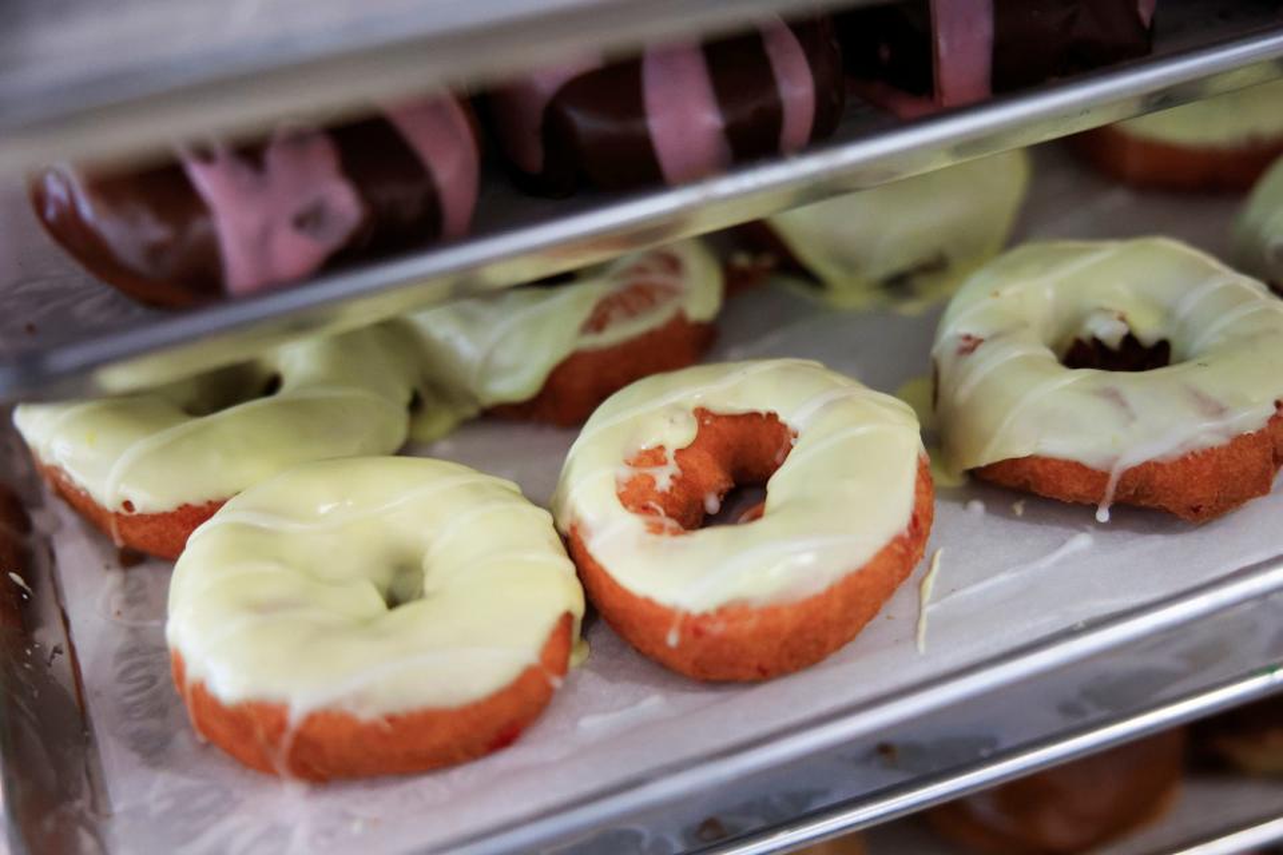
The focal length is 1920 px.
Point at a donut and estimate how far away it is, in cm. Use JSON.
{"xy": [267, 205], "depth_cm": 39.8}
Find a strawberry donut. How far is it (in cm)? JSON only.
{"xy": [370, 617], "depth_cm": 44.7}
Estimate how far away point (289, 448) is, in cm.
49.4
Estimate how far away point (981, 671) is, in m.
0.446
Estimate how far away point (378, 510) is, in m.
0.463
